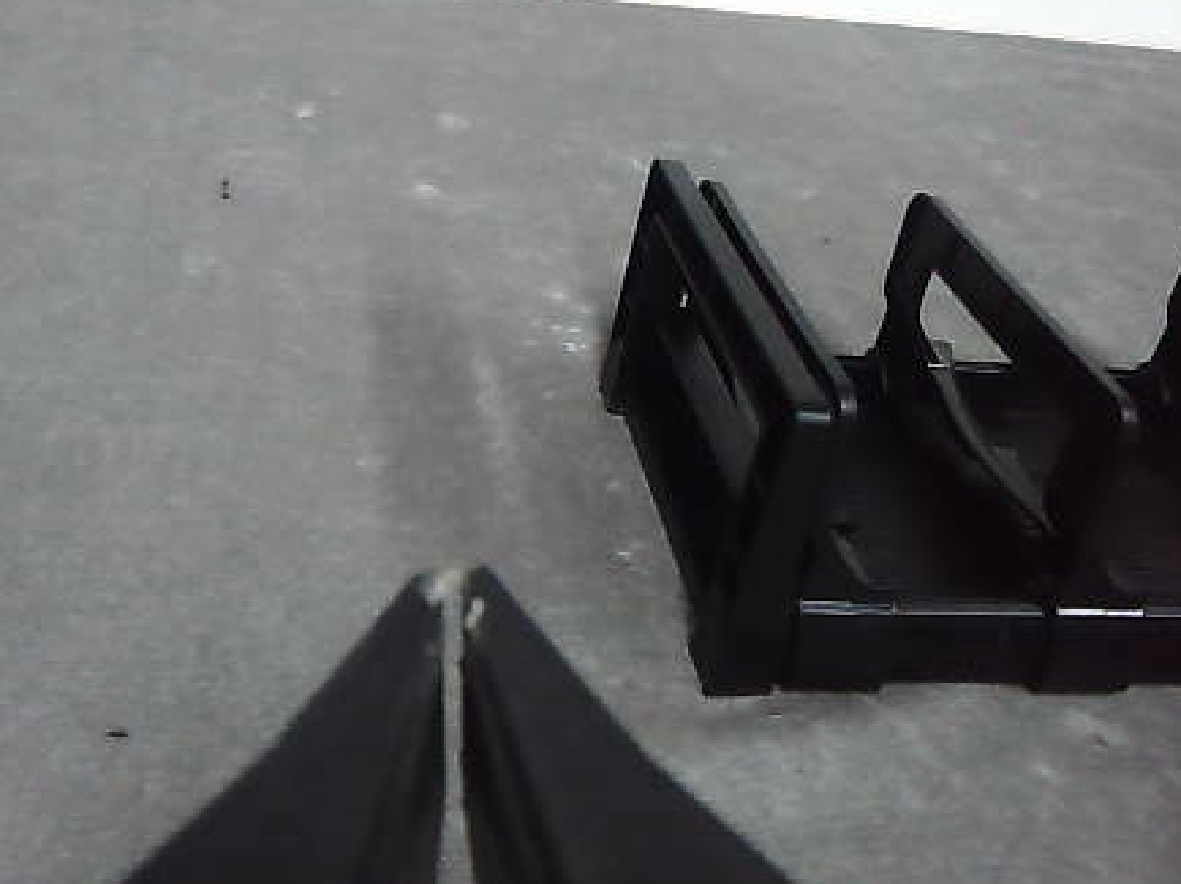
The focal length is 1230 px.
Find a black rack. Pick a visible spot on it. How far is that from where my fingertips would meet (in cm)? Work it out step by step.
Where the fingertips would meet: at (463, 611), depth: about 12.3 cm
Black rack: at (1046, 518), depth: about 29.5 cm
Ahead = object depth - fingertip depth = 29.5 - 12.3 = 17.2 cm
Right of the fingertips: about 14.0 cm
Down from the fingertips: about 1.9 cm
Distance = sqrt(ahead^2 + right^2 + down^2) = sqrt(17.2^2 + 14.0^2 + 1.9^2) = 22.3 cm
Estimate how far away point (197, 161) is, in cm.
48.4
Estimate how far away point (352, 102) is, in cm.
55.5
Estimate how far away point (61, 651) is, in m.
0.269
